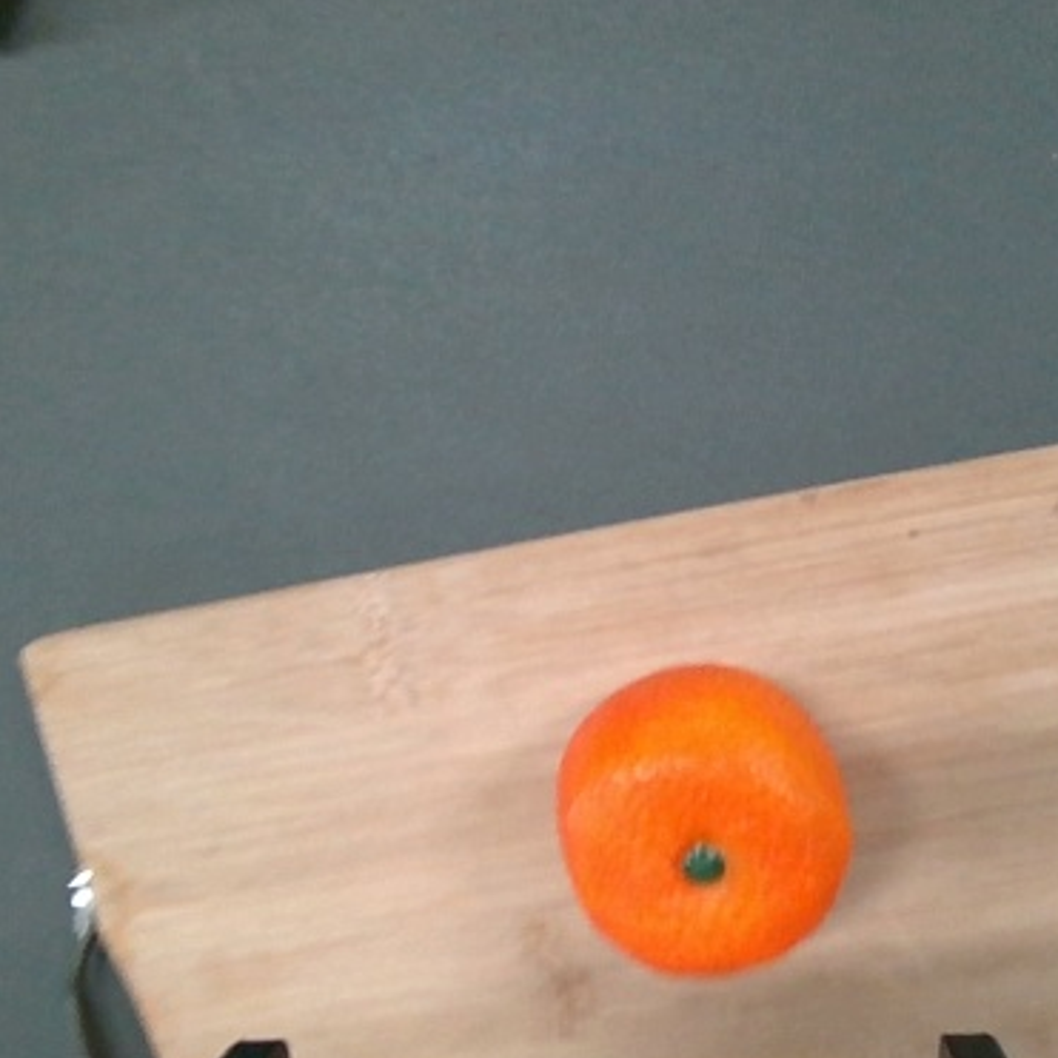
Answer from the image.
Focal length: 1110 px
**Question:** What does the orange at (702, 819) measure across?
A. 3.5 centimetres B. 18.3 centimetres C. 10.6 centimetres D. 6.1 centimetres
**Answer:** D. 6.1 centimetres

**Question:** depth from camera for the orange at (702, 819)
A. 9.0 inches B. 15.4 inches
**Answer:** A. 9.0 inches

